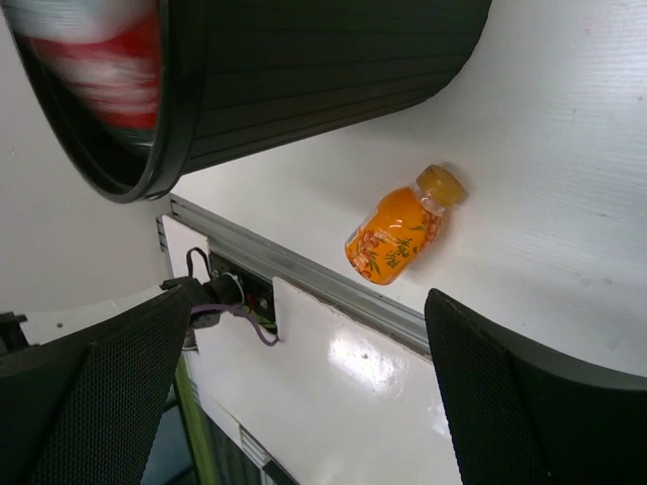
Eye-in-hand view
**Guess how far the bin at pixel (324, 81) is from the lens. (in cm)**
Estimated at 20.4 centimetres.

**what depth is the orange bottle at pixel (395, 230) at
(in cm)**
Its depth is about 35.3 centimetres.

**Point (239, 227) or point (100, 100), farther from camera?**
It's point (239, 227).

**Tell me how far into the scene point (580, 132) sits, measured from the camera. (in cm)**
Estimated at 28.1 centimetres.

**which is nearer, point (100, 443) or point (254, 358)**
That's point (100, 443).

